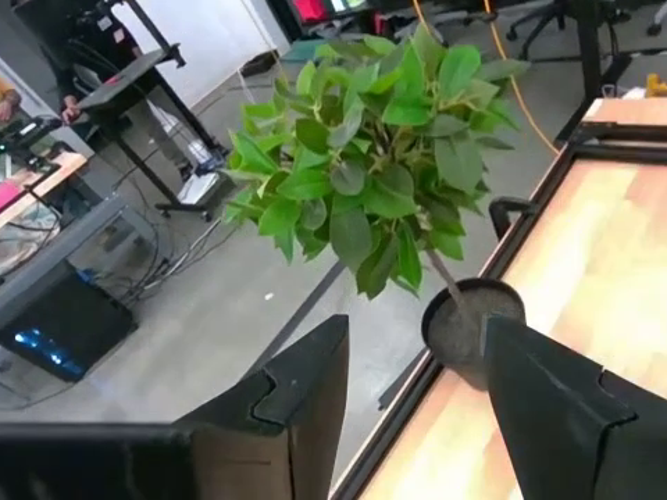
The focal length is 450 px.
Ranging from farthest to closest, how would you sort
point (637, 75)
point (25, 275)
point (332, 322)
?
point (25, 275) > point (637, 75) > point (332, 322)

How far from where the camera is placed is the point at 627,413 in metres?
0.056

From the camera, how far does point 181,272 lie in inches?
139.40

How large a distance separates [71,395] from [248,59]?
170.89 inches

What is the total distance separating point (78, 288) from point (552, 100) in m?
3.228

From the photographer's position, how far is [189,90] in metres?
5.422

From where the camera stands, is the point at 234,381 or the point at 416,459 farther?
the point at 234,381

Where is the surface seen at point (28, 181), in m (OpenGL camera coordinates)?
(-1.820, 0.412, -2.858)

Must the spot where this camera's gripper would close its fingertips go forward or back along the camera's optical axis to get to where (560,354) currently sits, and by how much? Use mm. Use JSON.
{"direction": "back", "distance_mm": 31}

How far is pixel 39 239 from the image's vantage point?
3341 mm

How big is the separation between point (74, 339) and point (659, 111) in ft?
10.982

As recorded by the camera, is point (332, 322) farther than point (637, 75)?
No

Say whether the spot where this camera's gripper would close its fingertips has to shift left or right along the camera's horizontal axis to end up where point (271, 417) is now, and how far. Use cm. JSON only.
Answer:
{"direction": "left", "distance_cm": 2.8}

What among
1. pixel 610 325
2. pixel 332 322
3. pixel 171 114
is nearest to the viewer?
pixel 332 322

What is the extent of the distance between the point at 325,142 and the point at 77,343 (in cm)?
334.2

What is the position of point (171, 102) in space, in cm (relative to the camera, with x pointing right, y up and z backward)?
(-124.8, 115.1, -362.3)

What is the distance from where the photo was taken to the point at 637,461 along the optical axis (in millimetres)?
49

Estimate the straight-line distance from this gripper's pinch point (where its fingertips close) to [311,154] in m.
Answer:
0.204

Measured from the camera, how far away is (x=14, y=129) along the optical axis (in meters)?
3.180

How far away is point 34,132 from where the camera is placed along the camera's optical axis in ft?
10.383

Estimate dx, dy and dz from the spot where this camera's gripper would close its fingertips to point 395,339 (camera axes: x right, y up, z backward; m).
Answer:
(0.273, -0.400, -1.979)

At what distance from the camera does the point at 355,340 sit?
86.77 inches

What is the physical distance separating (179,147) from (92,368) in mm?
1805

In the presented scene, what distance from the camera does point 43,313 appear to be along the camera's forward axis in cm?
292.2

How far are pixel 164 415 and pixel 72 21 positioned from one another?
2506 millimetres

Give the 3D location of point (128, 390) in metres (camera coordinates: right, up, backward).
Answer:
(-1.225, -0.850, -2.806)
